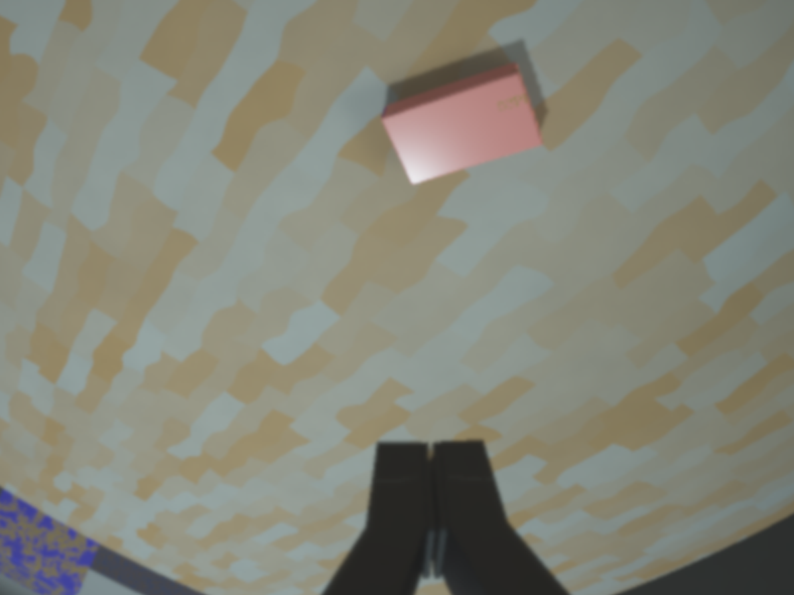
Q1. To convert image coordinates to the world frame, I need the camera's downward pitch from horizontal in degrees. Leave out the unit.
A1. 48

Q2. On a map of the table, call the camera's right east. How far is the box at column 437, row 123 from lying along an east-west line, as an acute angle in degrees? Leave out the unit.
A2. 23

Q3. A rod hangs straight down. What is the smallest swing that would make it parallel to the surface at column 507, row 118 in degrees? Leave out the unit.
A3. 90

